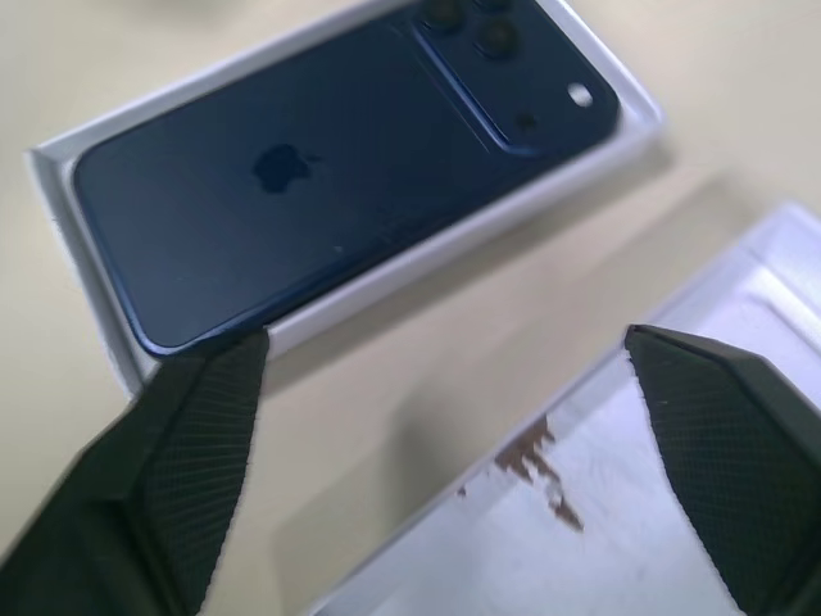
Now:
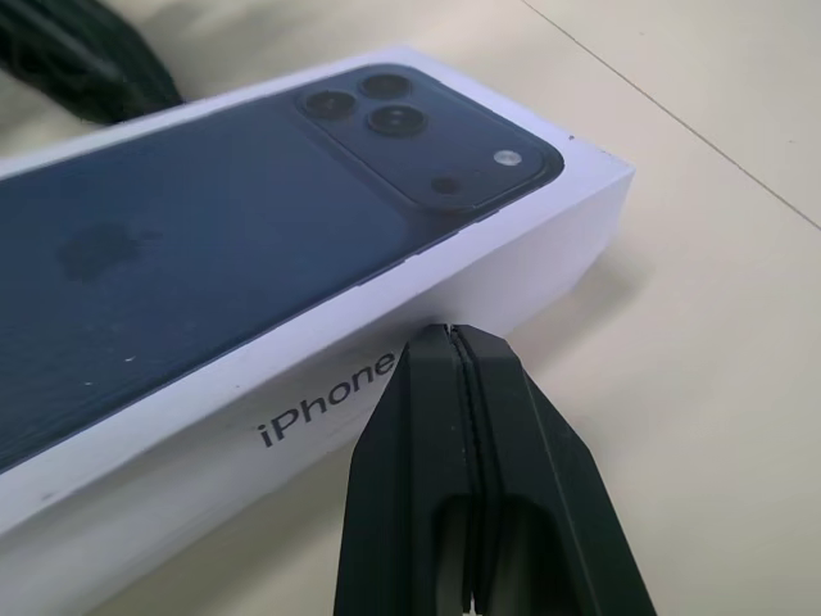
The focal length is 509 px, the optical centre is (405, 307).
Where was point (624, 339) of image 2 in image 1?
[704, 205]
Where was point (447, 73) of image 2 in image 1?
out of view
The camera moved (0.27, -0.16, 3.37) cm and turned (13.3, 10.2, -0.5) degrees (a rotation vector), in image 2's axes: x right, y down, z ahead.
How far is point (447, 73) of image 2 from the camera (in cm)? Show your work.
Same point in image 1: out of view, so can't triangulate
Depth by eye ≈ 14.9 cm
